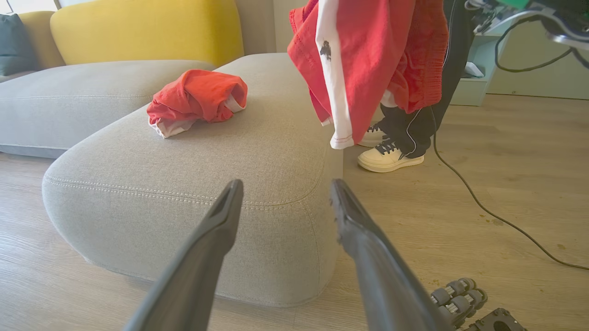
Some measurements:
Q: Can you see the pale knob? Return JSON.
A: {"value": false}
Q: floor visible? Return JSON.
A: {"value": true}
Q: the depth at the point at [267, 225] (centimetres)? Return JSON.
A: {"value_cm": 31.4}
